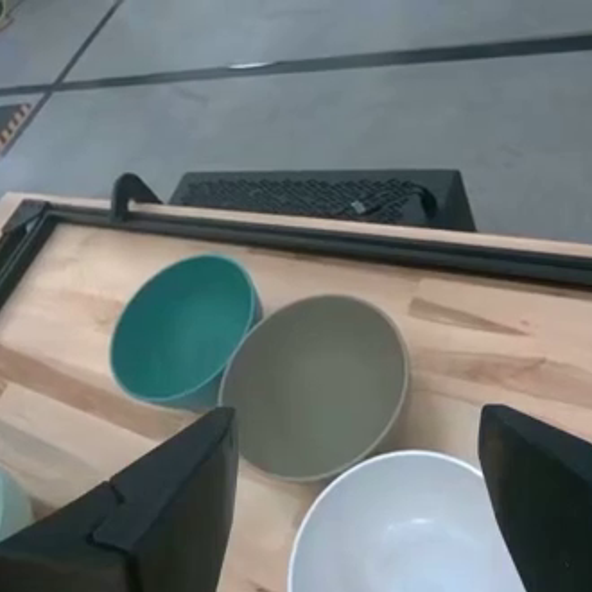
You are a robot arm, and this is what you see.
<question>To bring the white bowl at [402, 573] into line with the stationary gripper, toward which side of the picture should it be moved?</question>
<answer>left</answer>
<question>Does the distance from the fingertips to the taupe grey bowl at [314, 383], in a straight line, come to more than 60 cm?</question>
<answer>no</answer>
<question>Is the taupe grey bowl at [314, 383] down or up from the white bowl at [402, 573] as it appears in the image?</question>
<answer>up</answer>
